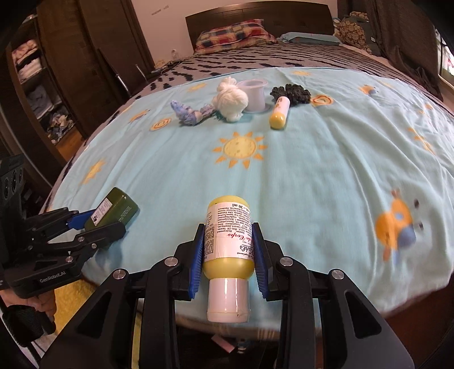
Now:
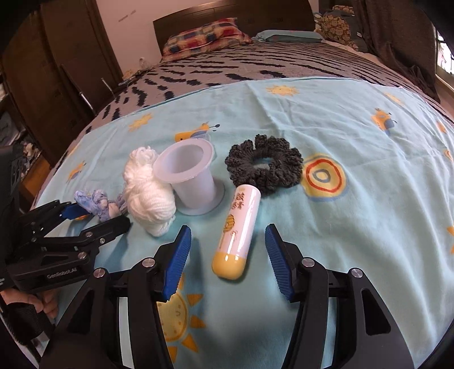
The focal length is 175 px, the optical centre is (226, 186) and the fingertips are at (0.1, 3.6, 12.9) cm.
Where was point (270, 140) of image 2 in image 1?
[293, 85]
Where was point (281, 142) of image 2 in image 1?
[299, 87]
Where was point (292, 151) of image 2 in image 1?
[305, 90]
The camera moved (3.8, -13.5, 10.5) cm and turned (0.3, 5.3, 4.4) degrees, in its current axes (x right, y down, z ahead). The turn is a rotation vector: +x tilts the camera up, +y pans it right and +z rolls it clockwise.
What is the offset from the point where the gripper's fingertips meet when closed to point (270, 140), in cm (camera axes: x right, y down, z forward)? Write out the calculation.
In image 1: (293, 85)
Lens distortion: too large to triangulate
Estimated depth ≈ 14.7 cm
Right of the camera ≈ 3.9 cm
Down from the camera ≈ -4.1 cm
Offset = (right, down, depth) - fingertips = (3.9, -4.1, 14.7) - (0.1, 3.6, 12.9) = (3.8, -7.7, 1.8) cm
Between the fingers? no
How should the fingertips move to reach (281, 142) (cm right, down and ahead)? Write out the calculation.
In image 1: (299, 87)
Lens distortion: too large to triangulate
Estimated depth ≈ 14.6 cm
Right of the camera ≈ 4.9 cm
Down from the camera ≈ -3.9 cm
Offset = (right, down, depth) - fingertips = (4.9, -3.9, 14.6) - (0.1, 3.6, 12.9) = (4.8, -7.5, 1.7) cm
Between the fingers? no
